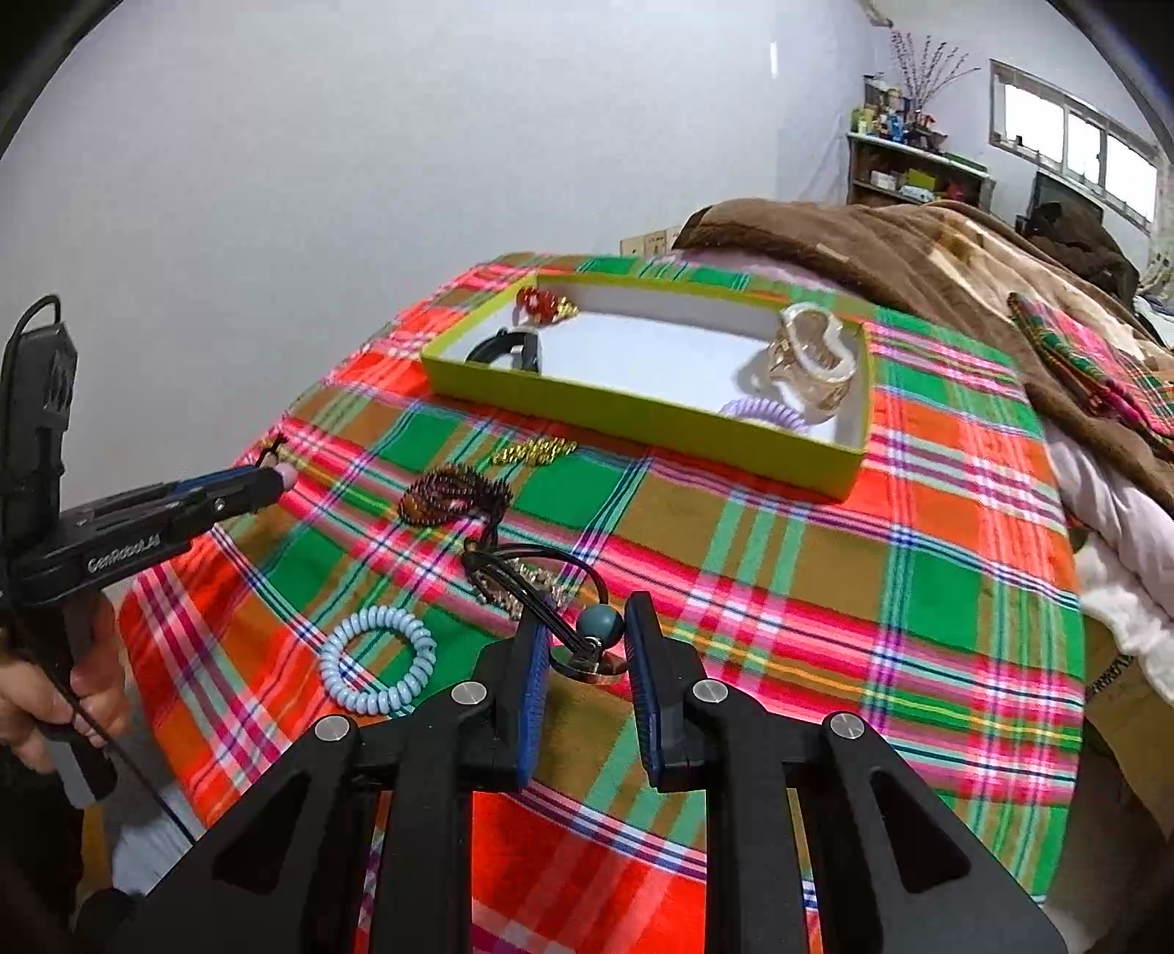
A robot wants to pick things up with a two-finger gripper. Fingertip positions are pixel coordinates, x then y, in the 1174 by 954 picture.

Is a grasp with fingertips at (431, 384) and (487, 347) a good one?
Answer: No

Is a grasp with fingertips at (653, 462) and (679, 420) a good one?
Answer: Yes

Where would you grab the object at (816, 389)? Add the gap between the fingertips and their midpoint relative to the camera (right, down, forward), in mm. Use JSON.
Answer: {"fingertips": [[756, 365], [875, 378]], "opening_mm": 85, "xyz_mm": [151, -78, 255]}

